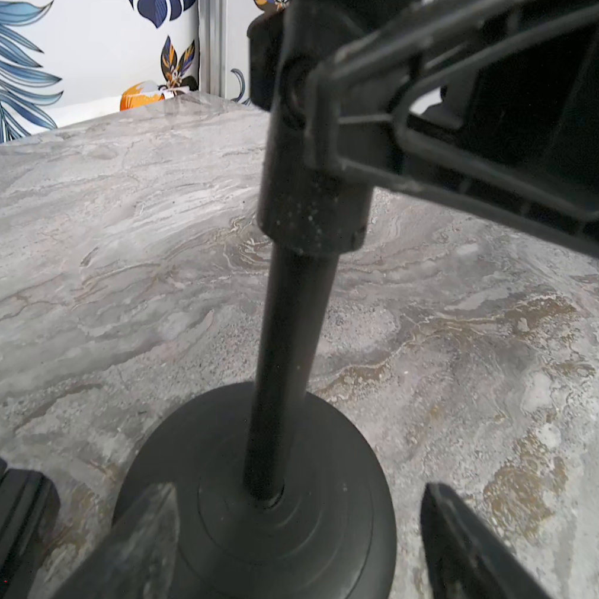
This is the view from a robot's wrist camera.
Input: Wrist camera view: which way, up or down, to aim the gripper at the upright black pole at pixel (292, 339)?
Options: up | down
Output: up
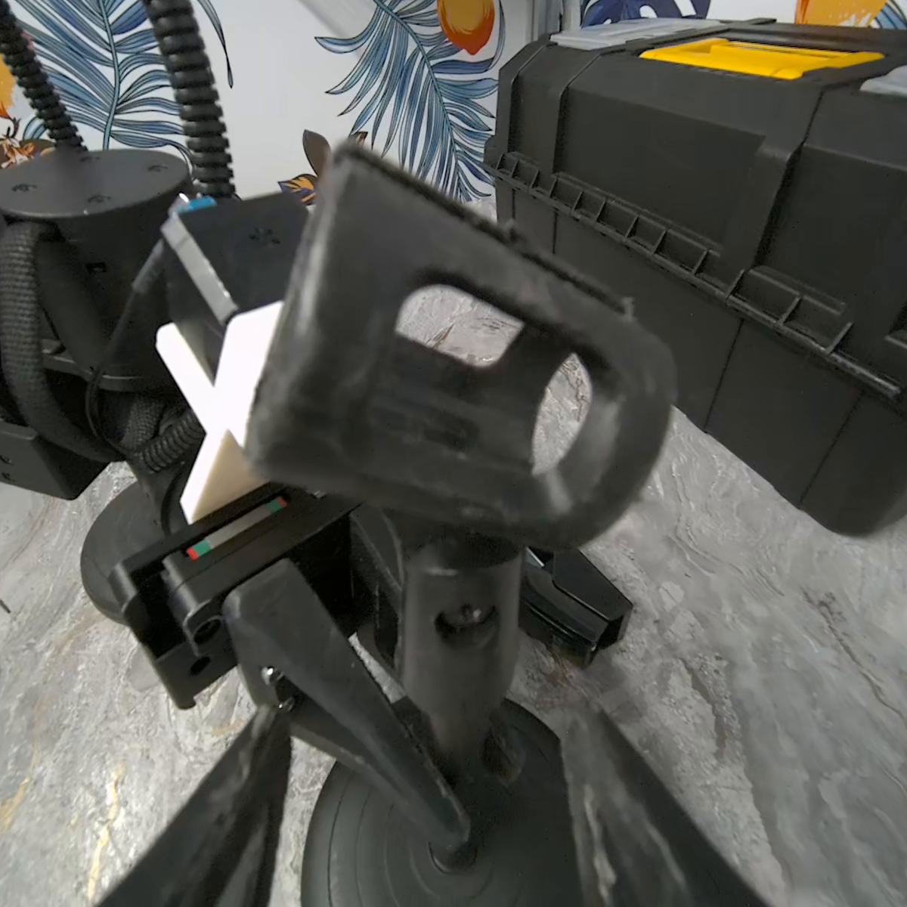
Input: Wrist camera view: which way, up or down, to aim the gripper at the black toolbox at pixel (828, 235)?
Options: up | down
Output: up
